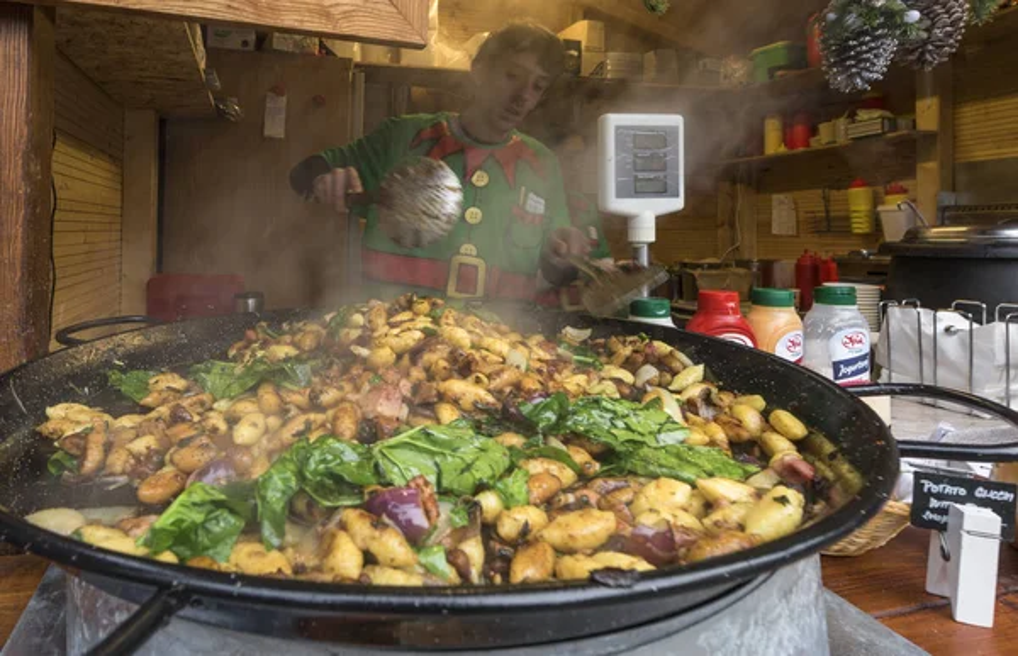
Could you figure out which of the metal scoop at (416, 202) and the plastic condiment bottle at (837, 338) is farther away? Reply in plain English. -> The more distant is the metal scoop.
Between the point at (783, 382) and the steaming food in pan, what's closest to the camera? Reply in plain English. -> The steaming food in pan, by the look of it.
Find the depth of the point at (781, 505). Reply in plain English. -> Somewhere near 1.0 m.
Checking: how far is the point at (314, 472) from my camera right now? Reply in plain English. -> I'd estimate 1.0 m.
Camera distance of the point at (655, 141)? Reply in plain English. -> Close to 1.7 m.
Could you work out the distance between the plastic condiment bottle at (837, 338) and the metal scoop at (416, 202)? Reply in plain English. -> Best guess: 0.9 m.
